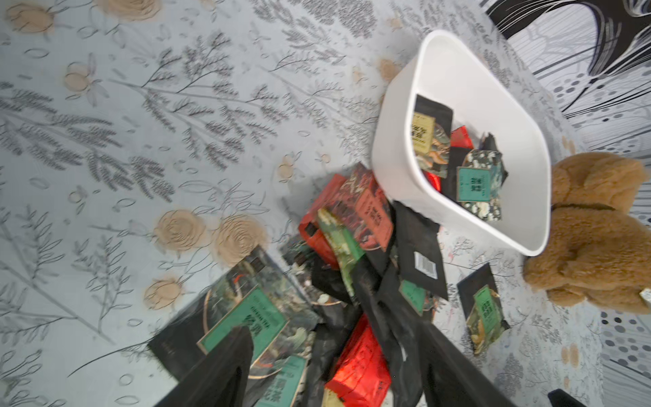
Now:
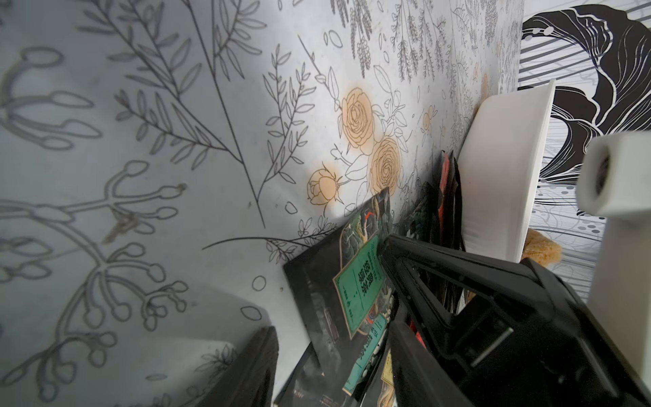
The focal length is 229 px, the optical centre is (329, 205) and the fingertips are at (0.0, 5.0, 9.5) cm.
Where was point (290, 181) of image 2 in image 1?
[125, 307]
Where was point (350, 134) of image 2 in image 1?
[176, 244]
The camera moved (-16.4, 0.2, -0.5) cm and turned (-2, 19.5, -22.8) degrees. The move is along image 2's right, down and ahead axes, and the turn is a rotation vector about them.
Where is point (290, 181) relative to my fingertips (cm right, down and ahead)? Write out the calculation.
Same point in image 1: (125, 307)
Lens distortion: small
Corrected for the turn = (125, 307) rotated by (2, -19.5, 22.8) degrees = (-128, 197)
Parallax in x = -128 - 290 = -418 px
Pixels from centre = -128 - 329 = -457 px
Depth = (focal length * move right - pixels from centre * move ahead) / parallax = (229 * (-16.4) - (-457) * (-0.5)) / (-418) = (-3755.6 - 228.5) / (-418) = -3984.1 / (-418) = 9.5 cm
Right of the camera = (x - centre x) * depth / focal length = (290 - 329) * 9.5 / 229 = -1.6 cm
Down from the camera = (y - centre y) * depth / focal length = (181 - 205) * 9.5 / 229 = -1.0 cm
From the fingertips = (right, down, depth) - fingertips = (-1.6, -1.0, 9.5) - (0.0, 5.0, 9.5) = (-1.6, -6.0, 0.0) cm
If I closed now, would that point be between the fingertips? no
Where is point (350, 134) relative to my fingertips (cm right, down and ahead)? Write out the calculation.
Same point in image 1: (176, 244)
Lens distortion: small
Corrected for the turn = (176, 244) rotated by (2, -19.5, 22.8) degrees = (21, 143)
Parallax in x = 21 - 350 = -329 px
Pixels from centre = 21 - 329 = -308 px
Depth = (focal length * move right - pixels from centre * move ahead) / parallax = (229 * (-16.4) - (-308) * (-0.5)) / (-329) = (-3755.6 - 154) / (-329) = -3909.6 / (-329) = 11.9 cm
Right of the camera ≈ 1.1 cm
Down from the camera ≈ -3.4 cm
From the fingertips = (right, down, depth) - fingertips = (1.1, -3.4, 11.9) - (0.0, 5.0, 9.5) = (1.1, -8.4, 2.4) cm
If I closed now, would that point be between the fingertips? no
